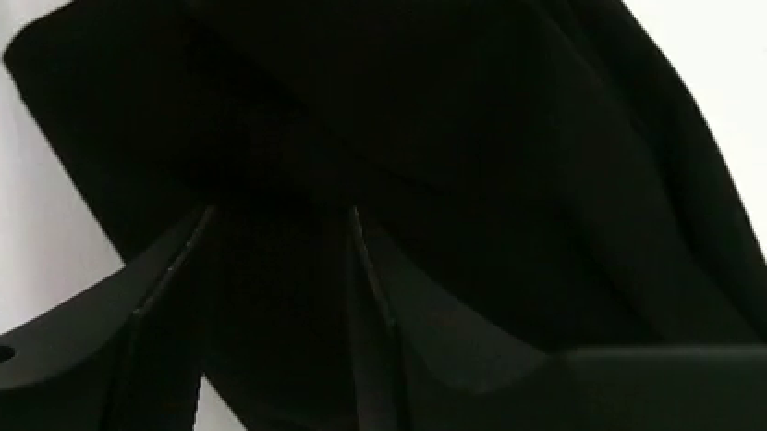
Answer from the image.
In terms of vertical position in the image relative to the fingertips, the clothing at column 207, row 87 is further up.
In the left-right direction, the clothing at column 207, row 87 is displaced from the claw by 2.3 centimetres left.
